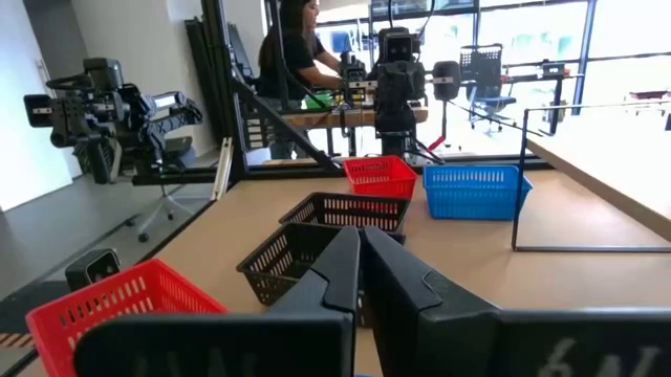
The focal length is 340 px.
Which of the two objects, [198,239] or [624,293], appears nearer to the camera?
[624,293]

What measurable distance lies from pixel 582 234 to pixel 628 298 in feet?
0.480

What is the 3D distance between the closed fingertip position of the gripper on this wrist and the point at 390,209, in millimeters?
421

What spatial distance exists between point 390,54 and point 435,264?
0.361 metres

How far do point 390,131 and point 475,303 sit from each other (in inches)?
26.92

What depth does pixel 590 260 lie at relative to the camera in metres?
0.415

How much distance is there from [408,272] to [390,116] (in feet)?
2.184

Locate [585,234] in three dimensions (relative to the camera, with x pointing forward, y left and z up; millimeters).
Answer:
(474, -352, -63)

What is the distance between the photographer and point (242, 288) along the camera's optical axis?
430 mm

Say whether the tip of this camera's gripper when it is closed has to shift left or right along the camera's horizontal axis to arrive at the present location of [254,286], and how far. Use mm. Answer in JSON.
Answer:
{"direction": "left", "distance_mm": 102}

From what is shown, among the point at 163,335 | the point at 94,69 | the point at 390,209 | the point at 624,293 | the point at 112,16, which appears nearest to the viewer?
the point at 163,335

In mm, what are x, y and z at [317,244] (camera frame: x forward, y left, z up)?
(448, 23, -72)

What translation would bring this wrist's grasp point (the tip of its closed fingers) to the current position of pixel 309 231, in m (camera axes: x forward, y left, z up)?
(0.338, 0.043, -0.037)

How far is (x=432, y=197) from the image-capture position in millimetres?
545

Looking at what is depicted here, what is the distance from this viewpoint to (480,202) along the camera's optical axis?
52.6 cm

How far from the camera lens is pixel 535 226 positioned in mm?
504

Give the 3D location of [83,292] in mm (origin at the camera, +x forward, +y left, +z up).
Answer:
(328, 244, -101)

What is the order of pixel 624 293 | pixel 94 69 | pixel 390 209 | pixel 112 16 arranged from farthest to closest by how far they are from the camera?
1. pixel 112 16
2. pixel 94 69
3. pixel 390 209
4. pixel 624 293

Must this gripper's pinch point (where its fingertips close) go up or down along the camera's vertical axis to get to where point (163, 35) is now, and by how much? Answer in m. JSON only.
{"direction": "up", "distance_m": 1.493}

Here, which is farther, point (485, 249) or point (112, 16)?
point (112, 16)

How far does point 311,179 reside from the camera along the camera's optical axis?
83.4 cm

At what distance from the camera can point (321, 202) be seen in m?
0.554

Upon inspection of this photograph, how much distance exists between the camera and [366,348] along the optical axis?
0.323 m

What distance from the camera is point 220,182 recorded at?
78.1cm

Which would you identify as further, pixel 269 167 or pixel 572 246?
pixel 269 167

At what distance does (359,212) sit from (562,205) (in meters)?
0.342

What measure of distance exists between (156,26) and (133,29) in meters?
0.230
